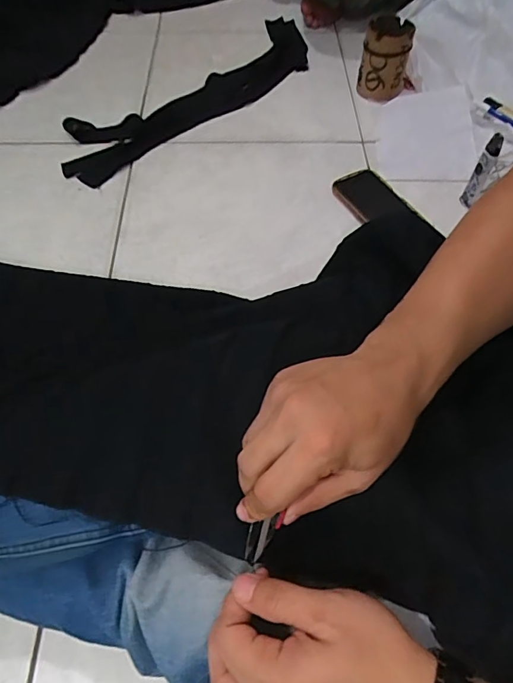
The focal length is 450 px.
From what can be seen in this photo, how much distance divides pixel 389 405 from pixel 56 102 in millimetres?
889

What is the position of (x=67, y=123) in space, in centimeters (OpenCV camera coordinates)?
(-33.5, -38.8, 80.4)

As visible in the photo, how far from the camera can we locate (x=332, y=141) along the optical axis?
795mm

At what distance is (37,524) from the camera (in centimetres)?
33.1

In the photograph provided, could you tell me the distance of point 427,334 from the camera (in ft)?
0.97

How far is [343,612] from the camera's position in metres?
0.25

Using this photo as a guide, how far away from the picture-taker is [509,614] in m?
0.27

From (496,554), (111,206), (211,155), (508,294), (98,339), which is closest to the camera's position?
(496,554)

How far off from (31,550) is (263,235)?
0.49 m

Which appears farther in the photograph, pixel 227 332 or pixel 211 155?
pixel 211 155

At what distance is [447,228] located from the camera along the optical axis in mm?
687

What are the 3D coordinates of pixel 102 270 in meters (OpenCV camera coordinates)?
(-0.215, -0.100, 0.631)

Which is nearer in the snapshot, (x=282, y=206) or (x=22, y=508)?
(x=22, y=508)

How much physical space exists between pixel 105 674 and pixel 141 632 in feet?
0.40

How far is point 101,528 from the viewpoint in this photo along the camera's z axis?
330 mm

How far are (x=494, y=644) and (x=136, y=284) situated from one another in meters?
0.52

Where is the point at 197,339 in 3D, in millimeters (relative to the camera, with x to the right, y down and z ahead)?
(-78, -3, 601)

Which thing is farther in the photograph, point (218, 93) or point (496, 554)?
point (218, 93)

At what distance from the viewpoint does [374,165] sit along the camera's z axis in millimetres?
756

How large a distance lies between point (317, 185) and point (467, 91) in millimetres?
360

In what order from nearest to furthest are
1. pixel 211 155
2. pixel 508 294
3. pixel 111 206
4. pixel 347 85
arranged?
pixel 508 294, pixel 111 206, pixel 211 155, pixel 347 85

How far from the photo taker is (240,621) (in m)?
0.27

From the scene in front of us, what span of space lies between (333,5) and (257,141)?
1.432 feet
